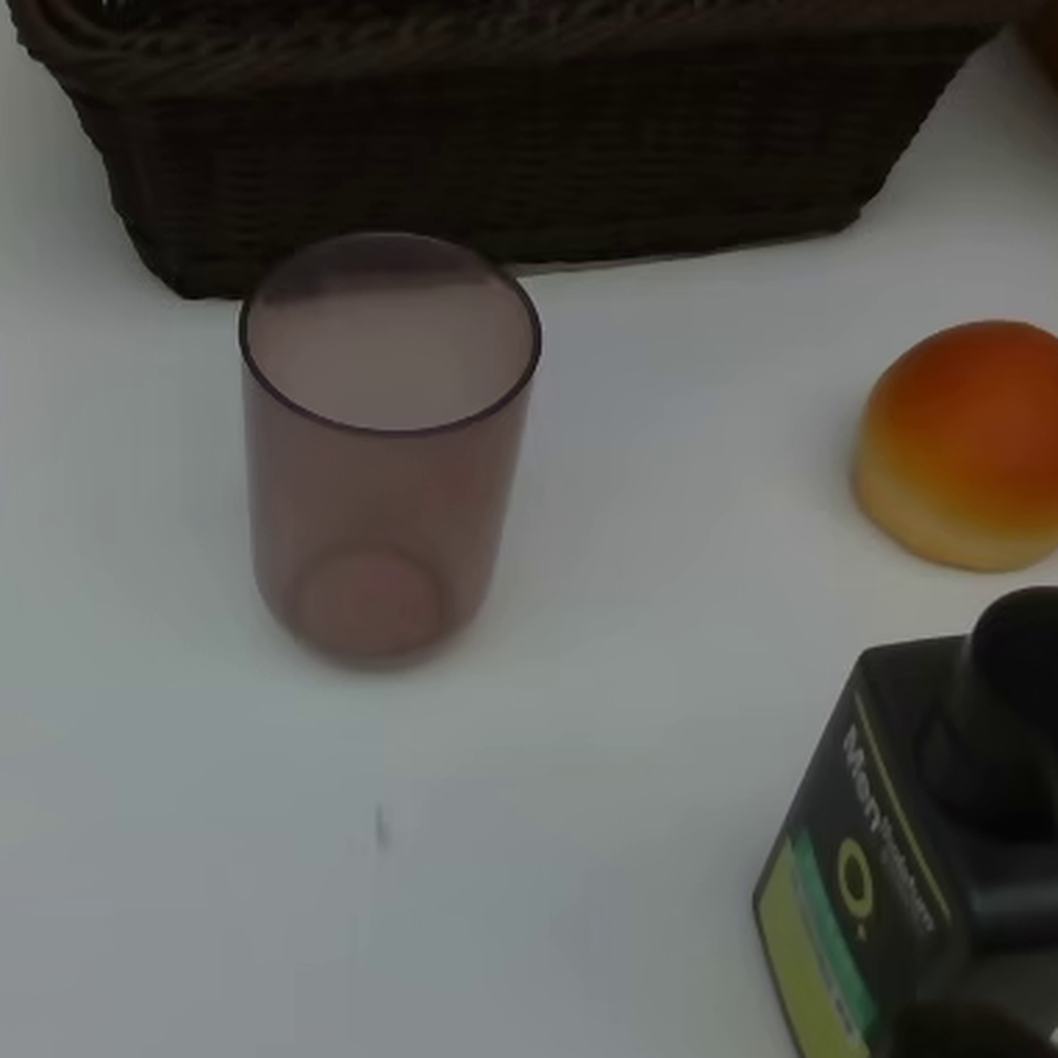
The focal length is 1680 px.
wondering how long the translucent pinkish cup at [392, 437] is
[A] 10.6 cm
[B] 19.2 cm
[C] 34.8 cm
A
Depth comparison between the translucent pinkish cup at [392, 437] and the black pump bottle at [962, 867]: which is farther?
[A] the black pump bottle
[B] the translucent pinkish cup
B
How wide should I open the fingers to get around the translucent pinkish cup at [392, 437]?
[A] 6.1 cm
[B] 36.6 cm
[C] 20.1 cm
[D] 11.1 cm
A
